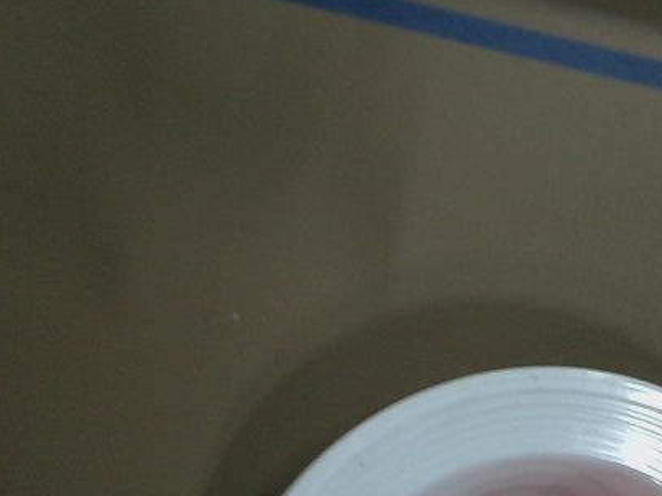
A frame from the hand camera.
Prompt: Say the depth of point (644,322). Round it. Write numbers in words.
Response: twenty-seven centimetres

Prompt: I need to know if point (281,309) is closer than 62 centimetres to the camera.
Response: yes

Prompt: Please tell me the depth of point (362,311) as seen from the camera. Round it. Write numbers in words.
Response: twenty-seven centimetres

